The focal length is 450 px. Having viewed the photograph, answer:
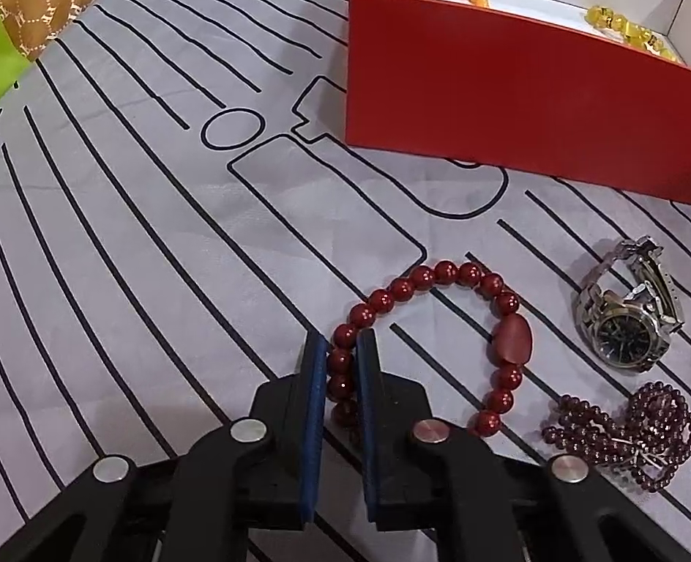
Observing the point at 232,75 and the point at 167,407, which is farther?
the point at 232,75

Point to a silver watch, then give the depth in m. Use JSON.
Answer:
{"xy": [628, 315], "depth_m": 0.120}

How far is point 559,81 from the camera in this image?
0.408 ft

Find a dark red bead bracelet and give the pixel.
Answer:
(433,275)

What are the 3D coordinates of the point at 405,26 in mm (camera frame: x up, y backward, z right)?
(75, -118, 18)

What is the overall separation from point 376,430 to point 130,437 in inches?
3.07

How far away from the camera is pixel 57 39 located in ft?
0.698

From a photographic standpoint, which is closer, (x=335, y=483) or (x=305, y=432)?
(x=305, y=432)

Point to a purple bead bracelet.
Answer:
(632, 432)

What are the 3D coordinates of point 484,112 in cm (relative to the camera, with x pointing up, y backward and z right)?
(5.7, -14.3, 4.9)

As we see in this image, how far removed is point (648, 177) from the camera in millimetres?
153

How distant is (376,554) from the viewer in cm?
10.5

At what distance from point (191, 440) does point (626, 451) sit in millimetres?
126

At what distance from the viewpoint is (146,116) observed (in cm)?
17.5

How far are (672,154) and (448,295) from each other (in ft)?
0.359

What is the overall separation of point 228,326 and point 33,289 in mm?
77

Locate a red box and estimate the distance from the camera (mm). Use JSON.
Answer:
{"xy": [558, 116], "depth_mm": 137}

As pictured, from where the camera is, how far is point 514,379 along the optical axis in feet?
0.412

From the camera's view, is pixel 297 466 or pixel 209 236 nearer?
pixel 297 466

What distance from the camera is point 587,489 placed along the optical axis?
6.2 cm

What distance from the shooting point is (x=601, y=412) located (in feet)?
0.380
